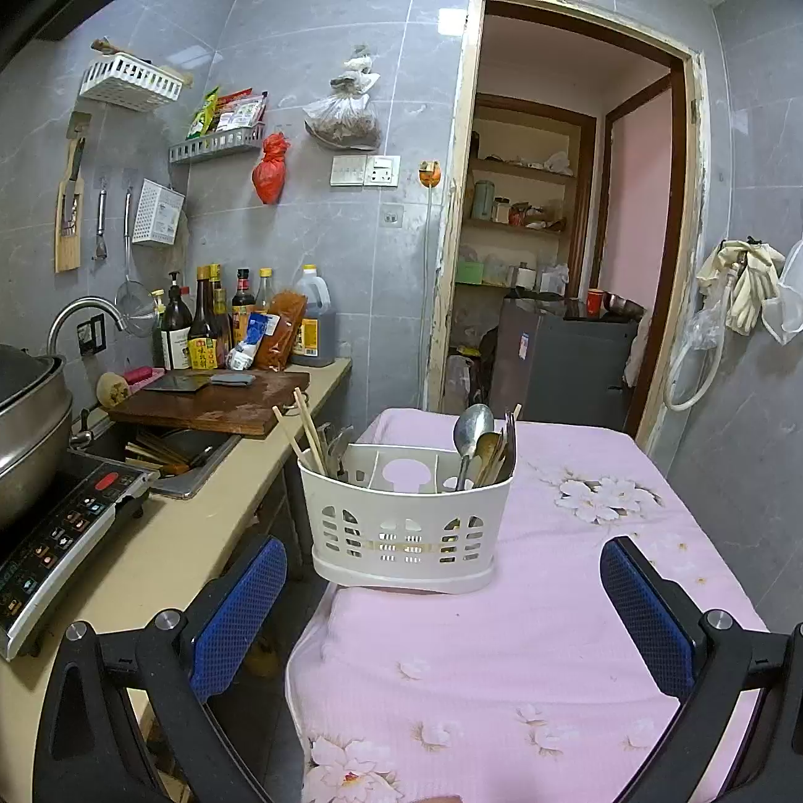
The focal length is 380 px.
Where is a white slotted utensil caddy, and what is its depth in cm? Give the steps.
Location: (430, 539)
Edge pixels: (308, 511), (499, 524)
Span in pixels = √((499 - 308)² + (524 - 511)²) = 191 px
Real span ≈ 17.2 cm
Depth = focal length · real span / span in pixels = 380 · 17.2 / 191 = 34.2 cm
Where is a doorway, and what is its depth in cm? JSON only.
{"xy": [578, 252], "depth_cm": 194.2}
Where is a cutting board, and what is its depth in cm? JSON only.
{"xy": [238, 411], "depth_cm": 57.8}
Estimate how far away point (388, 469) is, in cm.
36.7
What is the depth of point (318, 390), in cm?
76.4
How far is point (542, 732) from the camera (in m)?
0.204
